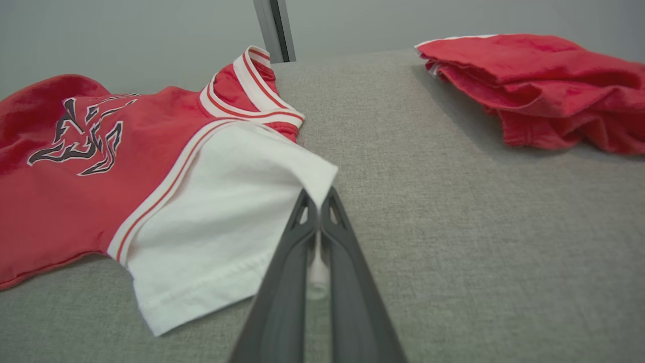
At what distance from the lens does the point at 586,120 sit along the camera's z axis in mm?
146

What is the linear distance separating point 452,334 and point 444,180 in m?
0.088

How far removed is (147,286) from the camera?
127mm

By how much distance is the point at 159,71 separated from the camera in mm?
666

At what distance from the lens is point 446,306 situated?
0.113 meters

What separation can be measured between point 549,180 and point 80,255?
297mm

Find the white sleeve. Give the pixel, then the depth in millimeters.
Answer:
[221, 221], 127 millimeters

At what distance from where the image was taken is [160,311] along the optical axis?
0.401 feet

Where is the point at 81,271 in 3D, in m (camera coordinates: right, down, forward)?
(-0.149, 0.058, 0.147)

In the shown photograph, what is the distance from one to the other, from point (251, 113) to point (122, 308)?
16.3 centimetres

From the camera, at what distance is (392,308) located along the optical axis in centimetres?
11.5

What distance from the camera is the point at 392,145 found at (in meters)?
0.185

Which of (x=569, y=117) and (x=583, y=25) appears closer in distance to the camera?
(x=569, y=117)

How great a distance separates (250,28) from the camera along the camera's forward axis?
0.596 meters

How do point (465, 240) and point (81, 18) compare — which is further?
point (81, 18)

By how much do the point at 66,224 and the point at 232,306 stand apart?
133 mm

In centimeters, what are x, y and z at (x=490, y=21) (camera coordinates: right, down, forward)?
(39.6, -36.9, 56.4)
